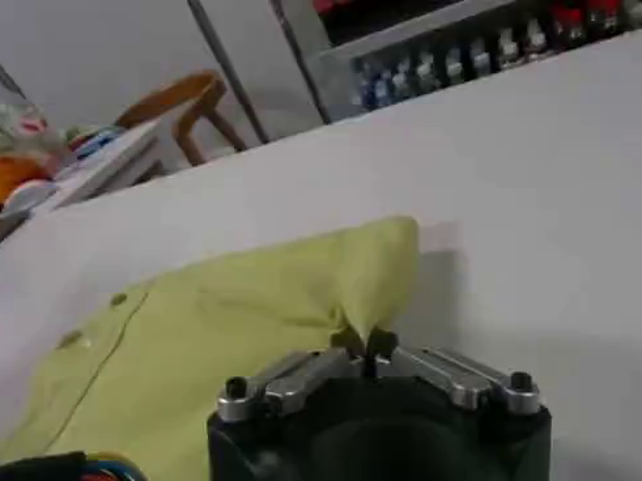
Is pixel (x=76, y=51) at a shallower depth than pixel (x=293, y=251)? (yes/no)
no
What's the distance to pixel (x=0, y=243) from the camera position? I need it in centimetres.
79.6
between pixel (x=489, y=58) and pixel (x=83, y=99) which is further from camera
pixel (x=83, y=99)
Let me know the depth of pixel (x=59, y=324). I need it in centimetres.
44.1
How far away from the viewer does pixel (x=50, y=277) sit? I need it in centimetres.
55.5
